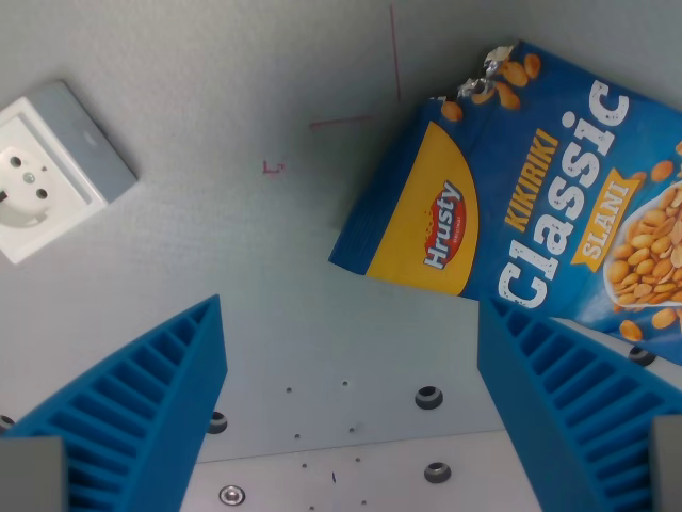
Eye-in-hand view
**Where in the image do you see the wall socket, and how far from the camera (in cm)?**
(52, 169), 32 centimeters

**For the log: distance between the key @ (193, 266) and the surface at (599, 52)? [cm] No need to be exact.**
key not visible

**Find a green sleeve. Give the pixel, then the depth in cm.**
not in this picture

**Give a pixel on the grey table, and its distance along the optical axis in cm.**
(268, 245), 38 centimeters

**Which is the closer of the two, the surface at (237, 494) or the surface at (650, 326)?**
surface at (650, 326)

